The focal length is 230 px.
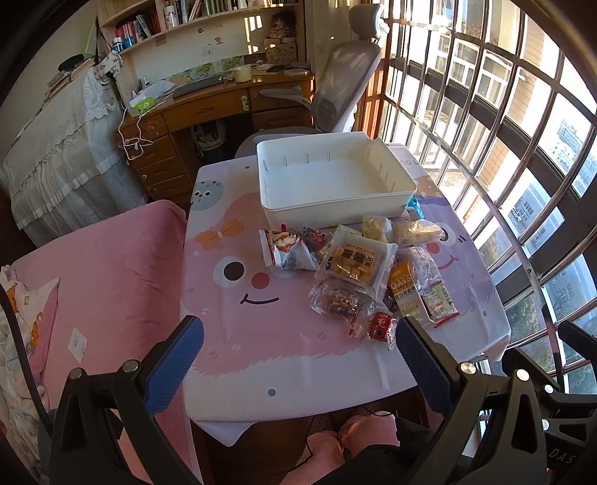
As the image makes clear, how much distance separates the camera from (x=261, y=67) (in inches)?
41.97

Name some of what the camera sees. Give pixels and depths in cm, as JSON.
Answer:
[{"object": "office chair", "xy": [343, 90], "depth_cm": 67.2}, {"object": "worktop", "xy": [261, 358], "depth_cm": 34.3}, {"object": "wooden desk", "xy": [209, 112], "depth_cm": 99.7}, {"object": "pink bed", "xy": [112, 269], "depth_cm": 59.2}, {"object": "white bin", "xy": [332, 179], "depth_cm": 55.2}]

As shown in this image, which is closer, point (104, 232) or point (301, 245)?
point (301, 245)

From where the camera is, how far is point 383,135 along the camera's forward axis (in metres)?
0.97

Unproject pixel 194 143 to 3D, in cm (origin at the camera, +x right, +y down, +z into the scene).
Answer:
(-74.3, -80.2, 142.0)

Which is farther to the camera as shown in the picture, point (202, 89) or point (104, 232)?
point (202, 89)

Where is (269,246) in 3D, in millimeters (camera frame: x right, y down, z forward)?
(-46, -11, 387)

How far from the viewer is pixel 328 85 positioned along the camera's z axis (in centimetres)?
79.6

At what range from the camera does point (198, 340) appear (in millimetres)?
102

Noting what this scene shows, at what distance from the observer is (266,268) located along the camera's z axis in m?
0.43

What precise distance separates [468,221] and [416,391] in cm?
78.3

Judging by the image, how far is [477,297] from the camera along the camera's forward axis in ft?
1.20

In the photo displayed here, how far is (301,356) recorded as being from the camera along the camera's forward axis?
0.34m

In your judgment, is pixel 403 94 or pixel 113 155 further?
pixel 113 155

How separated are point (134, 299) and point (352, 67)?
105.6 cm

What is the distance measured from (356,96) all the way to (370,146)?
19.5 cm

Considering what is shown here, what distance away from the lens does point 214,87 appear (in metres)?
0.94

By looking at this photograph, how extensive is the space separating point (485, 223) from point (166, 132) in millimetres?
1490
